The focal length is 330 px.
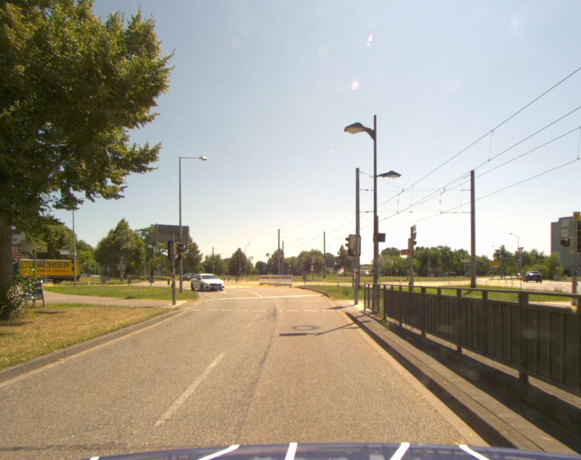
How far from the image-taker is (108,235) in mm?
61802

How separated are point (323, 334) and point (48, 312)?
12.2 metres

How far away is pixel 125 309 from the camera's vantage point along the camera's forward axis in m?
14.8

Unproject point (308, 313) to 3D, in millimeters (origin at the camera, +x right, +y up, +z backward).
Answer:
(725, -3223, -12500)

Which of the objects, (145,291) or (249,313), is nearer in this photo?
(249,313)

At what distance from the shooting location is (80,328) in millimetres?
9237

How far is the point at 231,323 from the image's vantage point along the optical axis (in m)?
10.6

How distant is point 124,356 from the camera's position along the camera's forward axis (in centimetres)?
655

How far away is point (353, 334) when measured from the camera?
8076 mm

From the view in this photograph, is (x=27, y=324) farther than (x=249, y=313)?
No

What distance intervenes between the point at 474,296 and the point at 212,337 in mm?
16718

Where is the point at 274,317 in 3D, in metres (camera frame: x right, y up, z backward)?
(-0.60, -3.28, -12.09)

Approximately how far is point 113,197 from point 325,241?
4860cm

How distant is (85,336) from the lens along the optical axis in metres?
7.80

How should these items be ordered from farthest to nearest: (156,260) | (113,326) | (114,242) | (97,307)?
(156,260) > (114,242) > (97,307) > (113,326)

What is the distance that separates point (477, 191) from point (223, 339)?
2202 cm

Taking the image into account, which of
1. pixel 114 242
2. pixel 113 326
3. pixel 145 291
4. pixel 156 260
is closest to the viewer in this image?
pixel 113 326

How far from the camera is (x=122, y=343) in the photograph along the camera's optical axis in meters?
7.85

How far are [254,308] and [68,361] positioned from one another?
9.01 meters

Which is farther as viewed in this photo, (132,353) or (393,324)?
(393,324)

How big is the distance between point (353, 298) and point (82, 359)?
12.6 m

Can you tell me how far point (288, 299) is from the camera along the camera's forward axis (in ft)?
59.9

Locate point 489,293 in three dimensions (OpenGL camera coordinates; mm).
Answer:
(12454, -3957, -20154)
